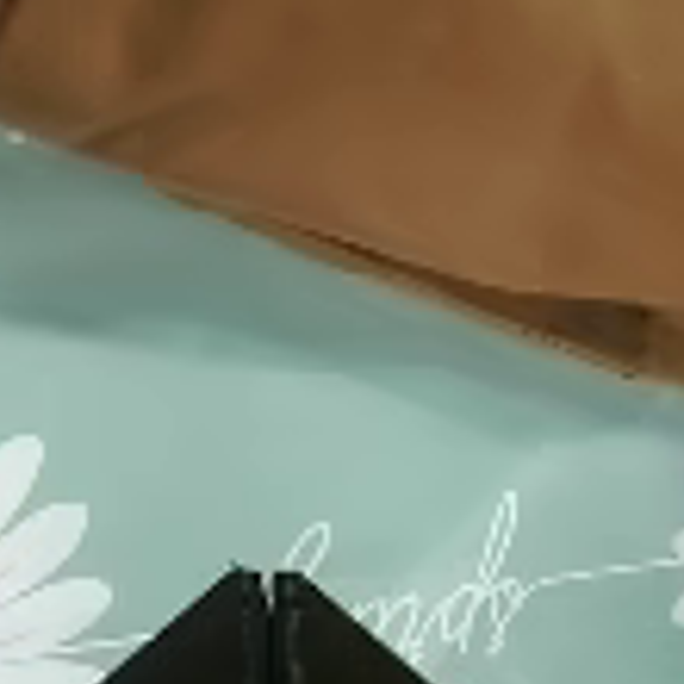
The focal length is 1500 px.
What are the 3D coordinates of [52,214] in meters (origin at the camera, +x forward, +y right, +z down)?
(0.318, -0.062, -0.027)

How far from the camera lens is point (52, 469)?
0.320m

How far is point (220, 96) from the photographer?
31.9cm

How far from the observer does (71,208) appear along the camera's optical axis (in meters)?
0.321

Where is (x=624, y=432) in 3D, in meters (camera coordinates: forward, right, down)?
(0.430, 0.081, 0.026)

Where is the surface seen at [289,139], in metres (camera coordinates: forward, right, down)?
(0.331, -0.012, -0.045)

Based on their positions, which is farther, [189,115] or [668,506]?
[668,506]

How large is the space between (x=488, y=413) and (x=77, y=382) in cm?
12.2

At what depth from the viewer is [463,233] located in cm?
36.0

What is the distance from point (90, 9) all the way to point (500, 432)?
16.5cm

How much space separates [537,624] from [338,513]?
0.079 m

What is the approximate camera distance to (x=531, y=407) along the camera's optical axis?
407mm

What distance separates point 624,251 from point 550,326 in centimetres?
2.9

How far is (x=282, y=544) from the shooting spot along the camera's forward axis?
35.8cm

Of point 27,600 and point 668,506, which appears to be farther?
point 668,506

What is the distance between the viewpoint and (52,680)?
32.2cm

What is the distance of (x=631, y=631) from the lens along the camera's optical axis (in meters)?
0.437

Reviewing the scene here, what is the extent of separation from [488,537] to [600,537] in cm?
4.4

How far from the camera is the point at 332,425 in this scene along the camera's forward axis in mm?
366

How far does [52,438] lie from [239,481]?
0.050m
